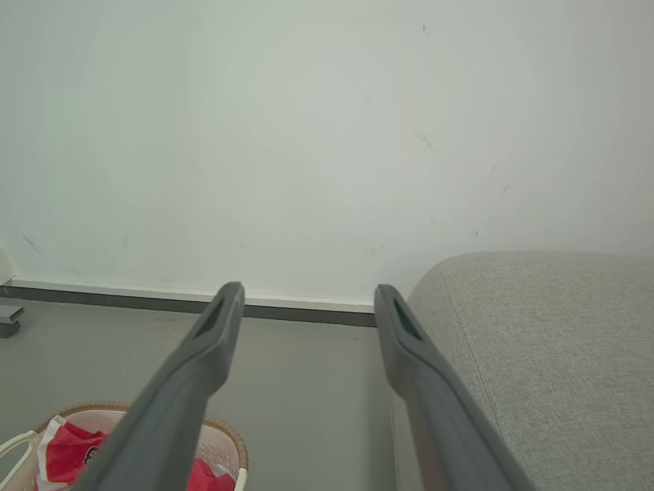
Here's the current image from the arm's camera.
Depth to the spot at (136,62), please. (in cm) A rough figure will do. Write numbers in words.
Fifty-eight centimetres.
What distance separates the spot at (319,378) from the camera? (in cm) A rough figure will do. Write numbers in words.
Sixty-six centimetres.
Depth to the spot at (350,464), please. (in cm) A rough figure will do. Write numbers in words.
Fifty-one centimetres.
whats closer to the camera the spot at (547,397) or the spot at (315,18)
The spot at (547,397).
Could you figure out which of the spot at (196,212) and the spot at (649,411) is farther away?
The spot at (196,212).
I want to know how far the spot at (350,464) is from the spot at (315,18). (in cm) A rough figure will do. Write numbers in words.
Seventy-one centimetres.
